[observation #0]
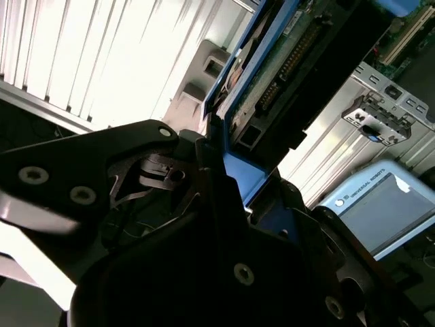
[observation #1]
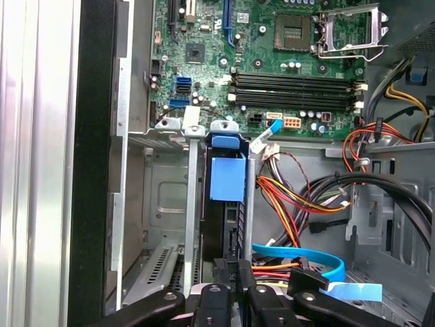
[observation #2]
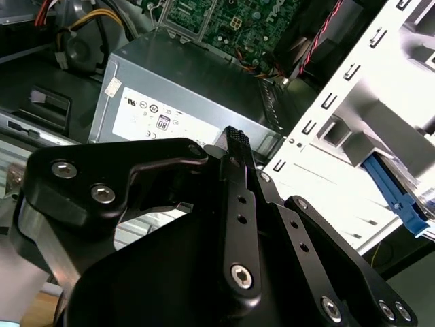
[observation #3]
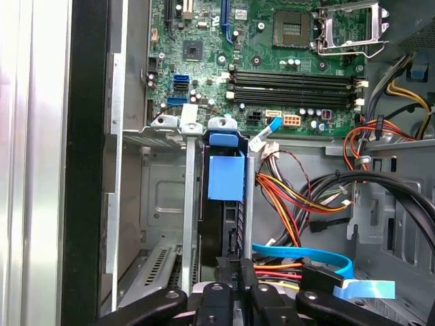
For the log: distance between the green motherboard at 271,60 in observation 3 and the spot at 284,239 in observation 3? about 0.194 m
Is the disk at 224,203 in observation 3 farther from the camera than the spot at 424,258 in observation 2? no
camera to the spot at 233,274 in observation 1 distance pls about 0.142 m
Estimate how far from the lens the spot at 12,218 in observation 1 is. about 0.312 m
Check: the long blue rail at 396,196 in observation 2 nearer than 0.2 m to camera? no
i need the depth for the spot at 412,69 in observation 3 about 0.313 m
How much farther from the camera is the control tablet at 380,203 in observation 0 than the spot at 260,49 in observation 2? 0.240 m
